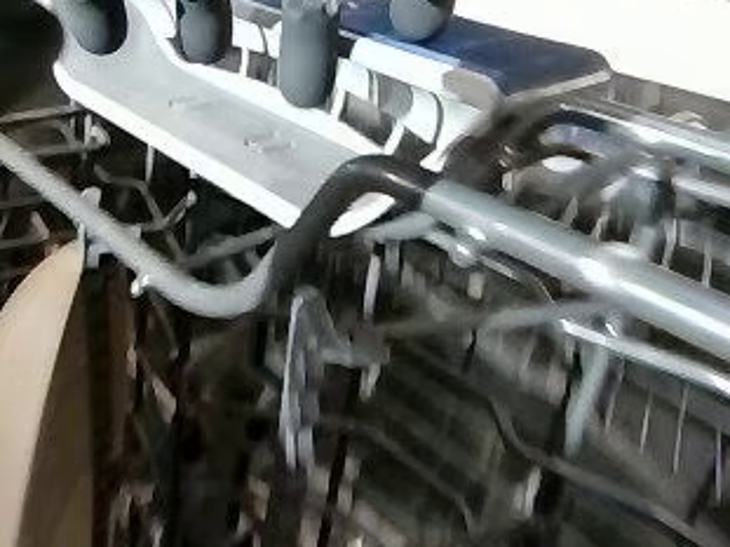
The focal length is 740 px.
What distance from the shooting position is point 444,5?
0.166 m

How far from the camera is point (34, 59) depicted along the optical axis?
57mm

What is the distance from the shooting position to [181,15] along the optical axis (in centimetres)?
16.2

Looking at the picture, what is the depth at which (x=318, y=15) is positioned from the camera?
0.162m

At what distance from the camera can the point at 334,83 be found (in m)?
0.182
